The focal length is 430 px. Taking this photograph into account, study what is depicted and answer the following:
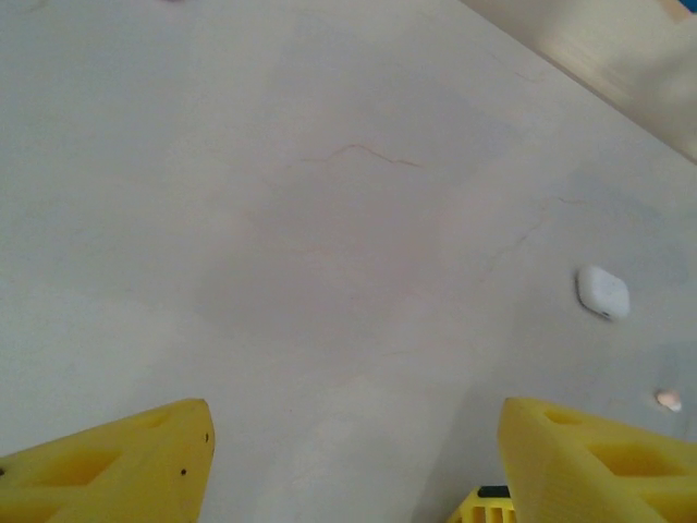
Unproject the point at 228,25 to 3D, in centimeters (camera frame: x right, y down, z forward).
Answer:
(-9.3, -18.1, 32.7)

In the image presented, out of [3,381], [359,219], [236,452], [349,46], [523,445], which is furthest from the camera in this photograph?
[349,46]

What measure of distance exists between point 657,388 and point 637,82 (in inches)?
17.01

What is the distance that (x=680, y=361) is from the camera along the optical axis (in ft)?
1.508

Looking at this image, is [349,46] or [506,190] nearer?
[349,46]

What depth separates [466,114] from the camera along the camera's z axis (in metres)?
0.434

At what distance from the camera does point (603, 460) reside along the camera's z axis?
0.069 meters

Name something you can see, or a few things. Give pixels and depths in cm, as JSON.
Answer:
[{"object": "tiny pale earbud", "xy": [669, 400], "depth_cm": 41.5}, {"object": "white case", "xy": [602, 292], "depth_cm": 40.3}]

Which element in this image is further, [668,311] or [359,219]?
[668,311]

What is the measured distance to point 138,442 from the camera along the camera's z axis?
7.1 cm

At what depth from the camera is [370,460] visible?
25.7cm

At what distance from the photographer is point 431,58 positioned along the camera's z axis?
441 millimetres

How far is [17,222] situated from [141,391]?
106 millimetres

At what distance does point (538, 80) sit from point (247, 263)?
46.5 cm

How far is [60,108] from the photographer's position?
245 millimetres

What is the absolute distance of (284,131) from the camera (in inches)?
12.45

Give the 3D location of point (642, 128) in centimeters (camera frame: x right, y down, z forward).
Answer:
(44.3, -20.1, 64.1)

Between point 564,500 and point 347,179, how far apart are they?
283mm
